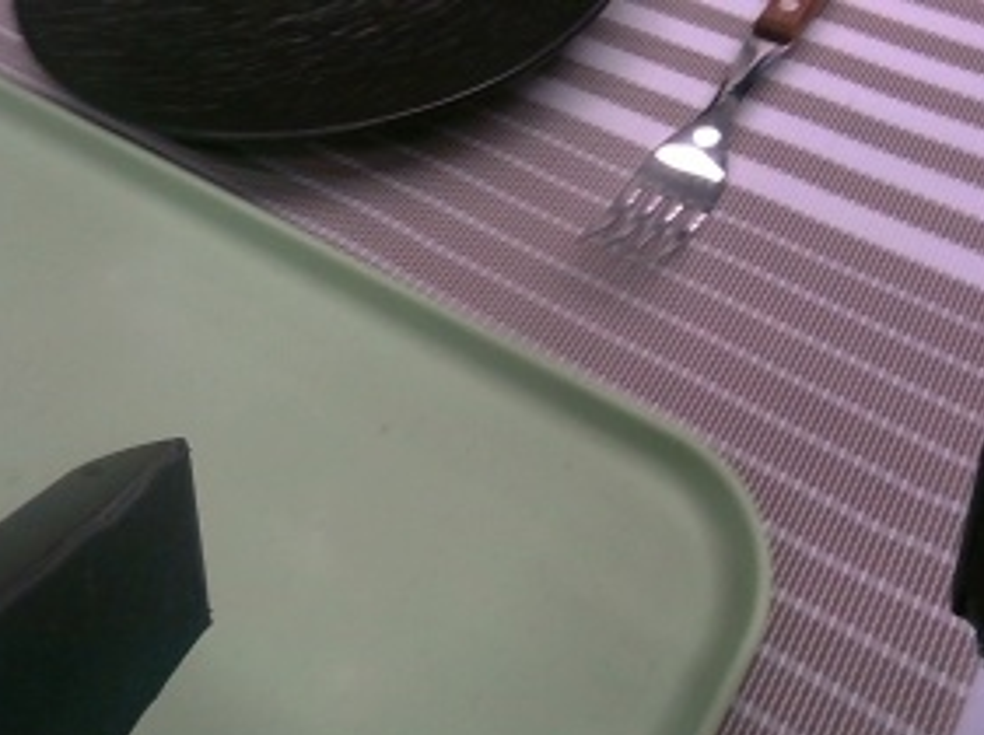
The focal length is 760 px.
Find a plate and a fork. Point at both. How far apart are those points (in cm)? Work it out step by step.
Plate: pixel (215, 71), depth ≈ 23.5 cm
Fork: pixel (660, 211), depth ≈ 21.2 cm
Offset in the image plane ≈ 14.2 cm
Depth offset = 23.5 - 21.2 = 2.3 cm
Total distance = sqrt(offset in the image plane^2 + depth offset^2) = sqrt(14.2^2 + 2.3^2) = 14.4 cm
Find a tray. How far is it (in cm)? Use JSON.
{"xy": [460, 677], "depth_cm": 15.8}
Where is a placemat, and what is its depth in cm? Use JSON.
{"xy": [859, 334], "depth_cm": 19.2}
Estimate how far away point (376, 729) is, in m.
0.154
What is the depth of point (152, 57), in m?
0.236
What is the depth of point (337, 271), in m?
0.196
